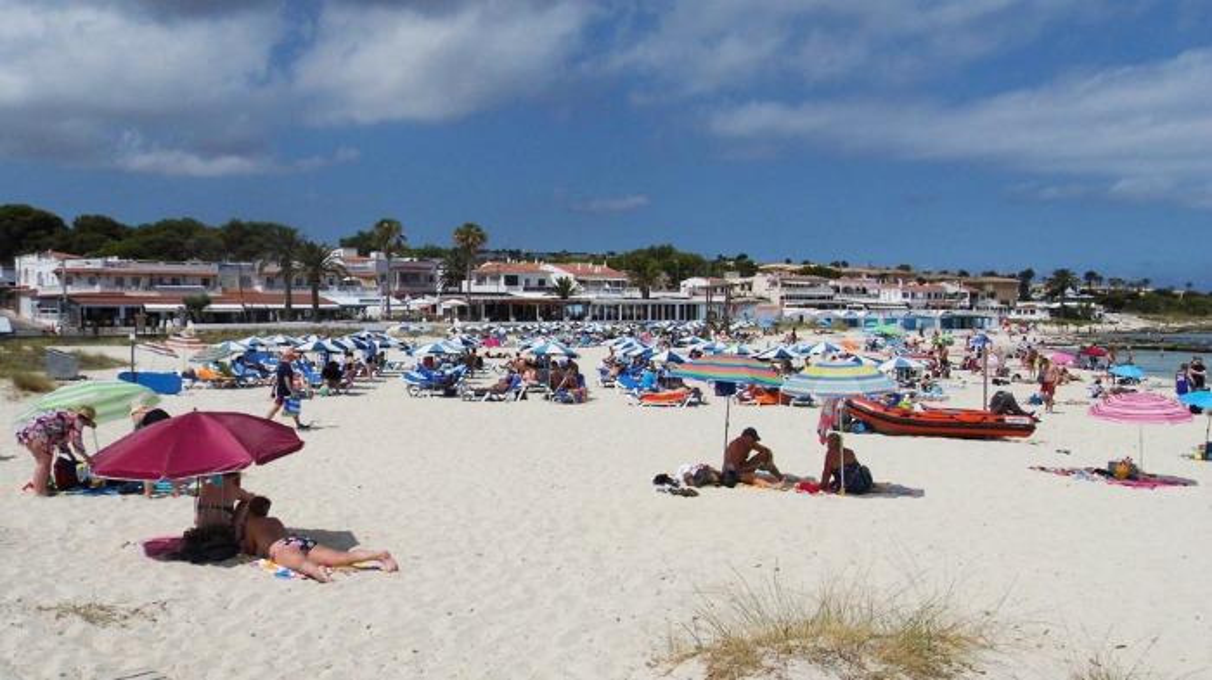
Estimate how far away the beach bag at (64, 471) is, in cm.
909.4
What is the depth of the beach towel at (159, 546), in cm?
724.6
